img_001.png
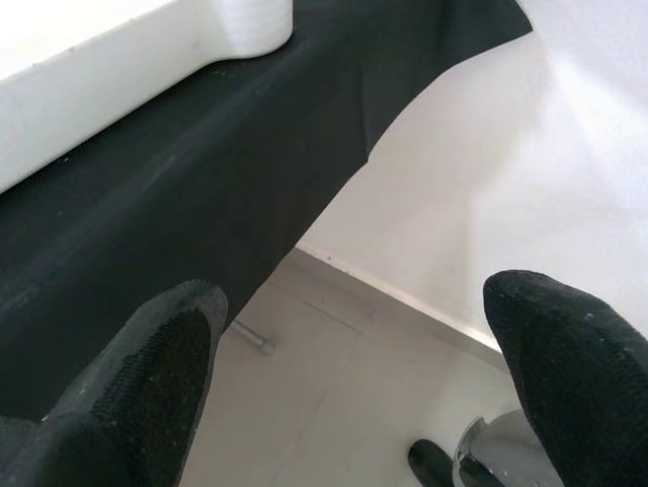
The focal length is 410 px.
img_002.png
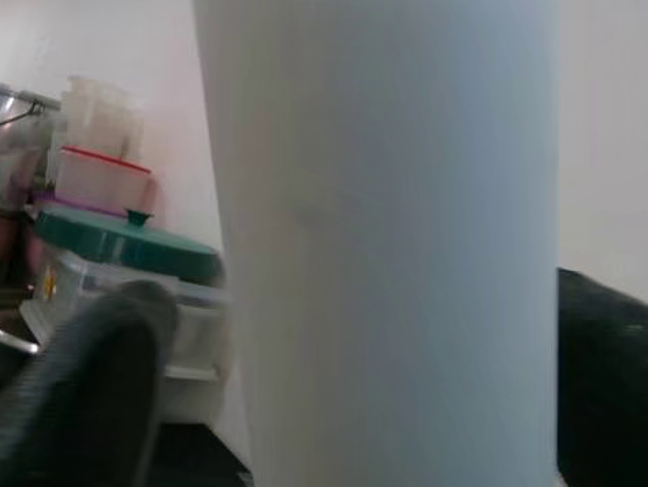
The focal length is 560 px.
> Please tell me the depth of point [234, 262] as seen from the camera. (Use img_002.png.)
Point [234, 262] sits 6.9 centimeters from the camera.
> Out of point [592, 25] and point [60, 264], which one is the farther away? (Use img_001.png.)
In terms of distance to the camera, between point [592, 25] and point [60, 264] the larger belongs to point [592, 25].
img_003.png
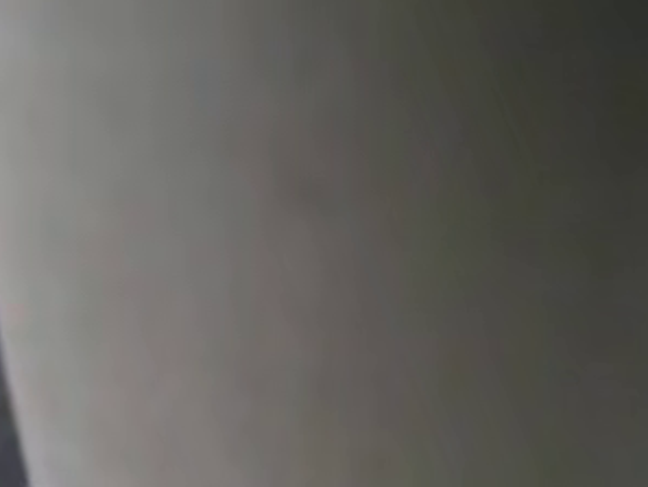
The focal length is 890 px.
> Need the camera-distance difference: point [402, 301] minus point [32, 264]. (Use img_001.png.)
Point [402, 301] is farther from the camera than point [32, 264] by 78.6 centimeters.
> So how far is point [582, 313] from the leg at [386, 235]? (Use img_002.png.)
Measured in 3D, the distance from point [582, 313] to the leg at [386, 235] is 3.3 centimeters.
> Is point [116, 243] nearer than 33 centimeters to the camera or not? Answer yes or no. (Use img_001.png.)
yes
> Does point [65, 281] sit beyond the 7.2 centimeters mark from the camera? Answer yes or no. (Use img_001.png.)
yes
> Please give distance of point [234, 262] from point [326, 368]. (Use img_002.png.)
Going straight from point [234, 262] to point [326, 368] covers 1.7 centimeters.
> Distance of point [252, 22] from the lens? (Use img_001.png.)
The depth of point [252, 22] is 20.8 centimeters.
